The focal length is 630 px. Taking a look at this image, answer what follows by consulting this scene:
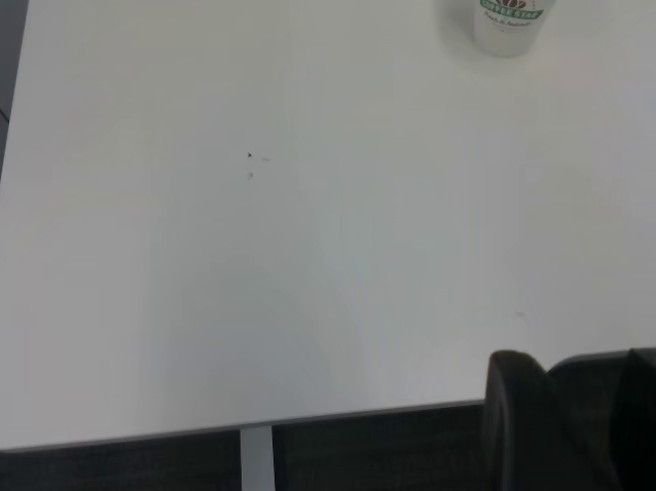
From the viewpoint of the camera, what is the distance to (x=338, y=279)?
52.2 cm

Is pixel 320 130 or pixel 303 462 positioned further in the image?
pixel 303 462

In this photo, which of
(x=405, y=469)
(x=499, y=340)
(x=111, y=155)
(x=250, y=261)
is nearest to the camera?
(x=499, y=340)

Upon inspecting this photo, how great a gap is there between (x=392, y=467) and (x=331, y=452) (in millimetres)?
127

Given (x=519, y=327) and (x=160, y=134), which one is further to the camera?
(x=160, y=134)

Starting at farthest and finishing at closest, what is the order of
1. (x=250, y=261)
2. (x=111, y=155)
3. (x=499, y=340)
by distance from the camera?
(x=111, y=155) > (x=250, y=261) > (x=499, y=340)

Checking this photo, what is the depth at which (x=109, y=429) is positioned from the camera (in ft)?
1.554

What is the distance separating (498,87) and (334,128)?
0.162 metres

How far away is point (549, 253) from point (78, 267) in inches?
15.49

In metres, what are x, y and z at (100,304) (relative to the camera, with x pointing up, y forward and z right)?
(-0.048, 0.517, -0.185)

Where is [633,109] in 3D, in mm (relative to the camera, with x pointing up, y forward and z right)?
(126, 588, 284)

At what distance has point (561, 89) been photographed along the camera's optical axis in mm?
600

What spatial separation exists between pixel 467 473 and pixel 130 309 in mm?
969

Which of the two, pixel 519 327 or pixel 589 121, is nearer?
pixel 519 327

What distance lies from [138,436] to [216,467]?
2.892ft

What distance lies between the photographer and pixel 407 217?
54.5 cm

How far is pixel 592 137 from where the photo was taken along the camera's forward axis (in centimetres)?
57.6

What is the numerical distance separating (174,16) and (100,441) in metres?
0.418

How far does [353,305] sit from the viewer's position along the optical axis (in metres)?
0.512

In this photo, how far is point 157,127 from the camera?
1.942 ft

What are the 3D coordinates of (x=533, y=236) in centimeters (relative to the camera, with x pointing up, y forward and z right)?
(0.7, 53.4, 17.4)

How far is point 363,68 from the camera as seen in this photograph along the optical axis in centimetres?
61.7

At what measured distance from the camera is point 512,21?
0.568 metres
